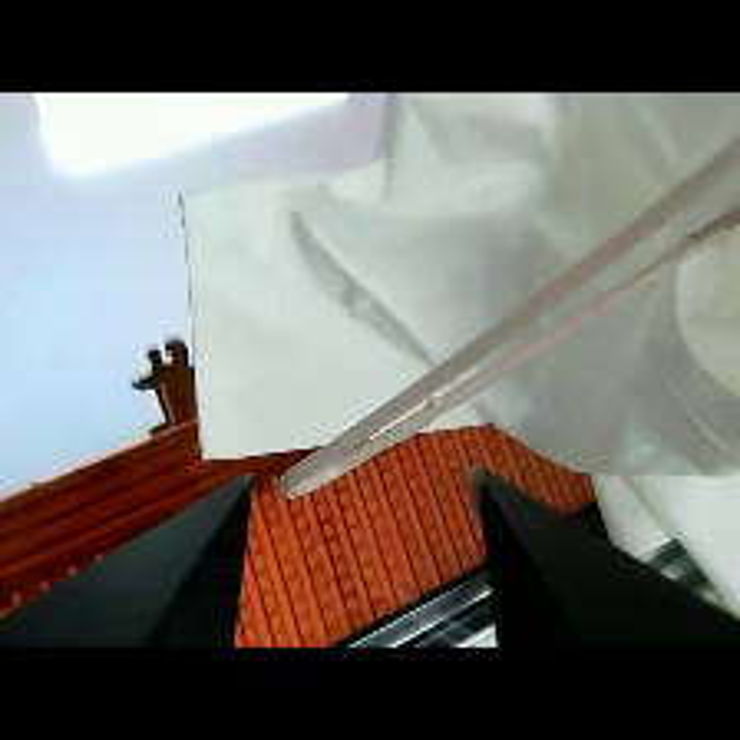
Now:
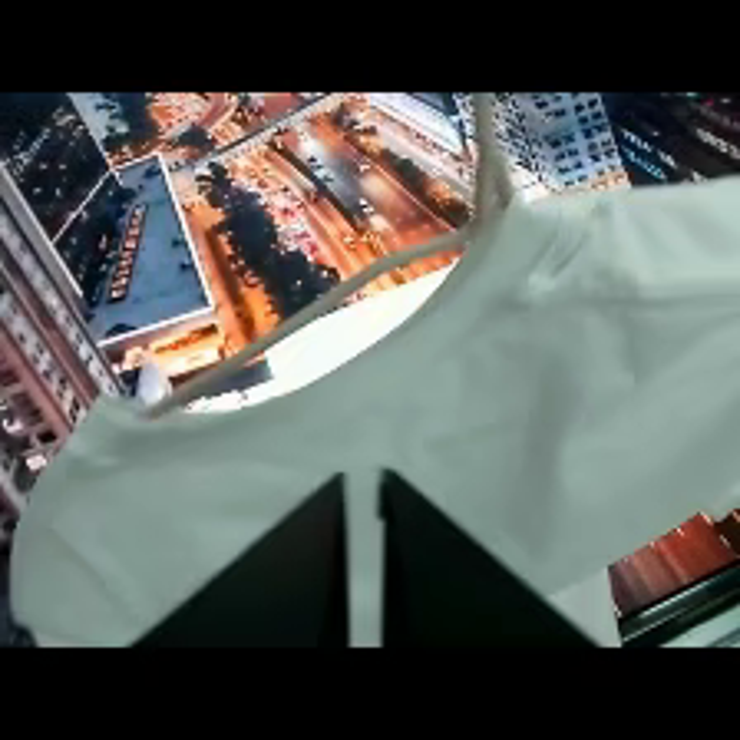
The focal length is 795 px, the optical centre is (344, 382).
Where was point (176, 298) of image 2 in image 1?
out of view
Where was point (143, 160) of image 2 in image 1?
out of view
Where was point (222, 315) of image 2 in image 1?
out of view
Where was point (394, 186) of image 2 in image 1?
out of view
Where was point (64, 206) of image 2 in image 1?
out of view
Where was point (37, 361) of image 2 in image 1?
out of view
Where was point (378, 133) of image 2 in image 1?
out of view
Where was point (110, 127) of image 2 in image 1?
out of view
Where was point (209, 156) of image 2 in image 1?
out of view
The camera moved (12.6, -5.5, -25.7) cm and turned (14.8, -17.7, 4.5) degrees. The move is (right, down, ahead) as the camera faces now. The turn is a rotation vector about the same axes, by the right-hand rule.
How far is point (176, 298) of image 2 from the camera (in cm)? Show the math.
Same point in image 1: out of view, so can't triangulate
Depth by eye ~ 67.5 cm
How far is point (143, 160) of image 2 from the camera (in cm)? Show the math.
Same point in image 1: out of view, so can't triangulate
Depth by eye ~ 71.7 cm
